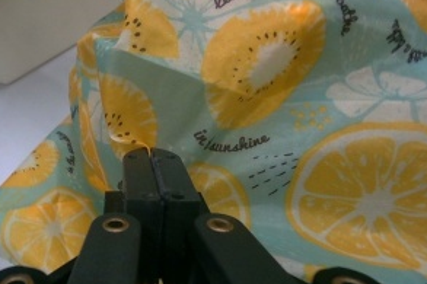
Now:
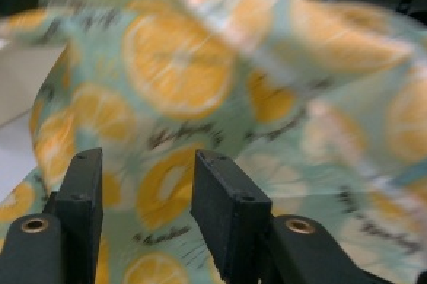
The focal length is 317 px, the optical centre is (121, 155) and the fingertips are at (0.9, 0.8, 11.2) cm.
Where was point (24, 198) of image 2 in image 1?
[46, 160]
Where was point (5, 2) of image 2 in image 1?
out of view
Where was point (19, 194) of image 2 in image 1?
[40, 155]
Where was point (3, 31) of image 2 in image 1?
out of view
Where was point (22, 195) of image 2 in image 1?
[44, 156]
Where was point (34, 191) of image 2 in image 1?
[58, 151]
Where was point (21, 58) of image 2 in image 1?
out of view
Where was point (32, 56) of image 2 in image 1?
out of view
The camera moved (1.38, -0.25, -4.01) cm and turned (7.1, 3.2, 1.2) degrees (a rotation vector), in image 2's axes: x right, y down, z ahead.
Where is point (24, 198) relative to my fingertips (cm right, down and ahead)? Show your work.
In image 1: (46, 160)
Lens distortion: small
Corrected for the turn = (46, 160) rotated by (-7.1, -3.2, -1.2) degrees = (27, 202)
Disparity in y = 202 - 198 = 4 px, too small to triangulate
Depth by eye ≈ 21.7 cm
Right of the camera = (x - centre x) × depth / focal length = (24 - 121) × 21.7 / 317 = -6.6 cm
Down from the camera = (y - centre y) × depth / focal length = (198 - 155) × 21.7 / 317 = 2.9 cm
From the fingertips = (right, down, depth) - fingertips = (-6.6, 2.9, 21.7) - (0.9, 0.8, 11.2) = (-7.5, 2.1, 10.5) cm
If I closed now, would that point be between the fingertips? no
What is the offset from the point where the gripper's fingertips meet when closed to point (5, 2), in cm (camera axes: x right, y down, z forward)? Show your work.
In image 1: out of view, so can't triangulate
Depth by eye ≈ 15.0 cm
Right of the camera = (x - centre x) × depth / focal length = (5 - 121) × 15.0 / 317 = -5.5 cm
Down from the camera = (y - centre y) × depth / focal length = (2 - 155) × 15.0 / 317 = -7.2 cm
From the fingertips = (right, down, depth) - fingertips = (-5.5, -7.2, 15.0) - (0.9, 0.8, 11.2) = (-6.4, -8.0, 3.8) cm
If I closed now, would that point be between the fingertips? no
